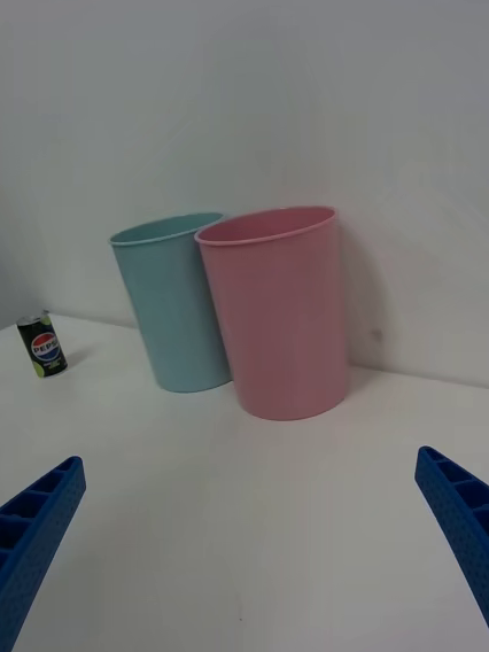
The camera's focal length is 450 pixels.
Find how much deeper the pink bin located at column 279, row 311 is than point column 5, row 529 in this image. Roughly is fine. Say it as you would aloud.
three hundred fifty-eight millimetres
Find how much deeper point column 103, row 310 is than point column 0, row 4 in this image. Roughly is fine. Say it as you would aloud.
two hundred nine millimetres
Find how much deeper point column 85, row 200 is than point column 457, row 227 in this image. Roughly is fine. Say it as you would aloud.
three hundred sixty millimetres
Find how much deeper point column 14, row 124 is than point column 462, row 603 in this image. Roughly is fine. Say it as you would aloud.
five hundred sixty-four millimetres
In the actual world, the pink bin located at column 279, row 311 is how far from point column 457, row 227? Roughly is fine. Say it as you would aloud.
two hundred eight millimetres
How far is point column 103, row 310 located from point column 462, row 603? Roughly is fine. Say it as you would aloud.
eight hundred twenty-four millimetres
